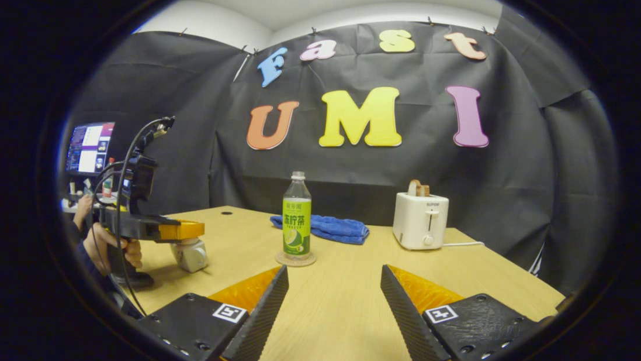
Prompt: Which object, the green label at <297, 219> or point <360, 252>, has more distance to the camera?
[a] the green label at <297, 219>
[b] point <360, 252>
Response: b

Prompt: Under 290 mm from the camera, the blue towel at <324, 229>?
[a] Yes
[b] No
Response: b

Prompt: Compare the depth of the round coaster at <295, 258> and point <385, 106>. Which is farther?
[a] the round coaster at <295, 258>
[b] point <385, 106>
Response: b

Prompt: Camera distance of the small silver teapot at <190, 255>?
[a] 250 mm
[b] 121 mm
Response: a

Prompt: Is the white toaster at <421, 229> less than 300 mm out from the lens?
[a] Yes
[b] No
Response: b

Prompt: what is distance of point <363, 91> to the camera
[a] 7606 mm
[b] 756 mm
[c] 3524 mm
[d] 1632 mm
Response: b

Prompt: For this image, determine the depth of point <402, 222>.
[a] 60 mm
[b] 245 mm
[c] 497 mm
[d] 121 mm
Response: c

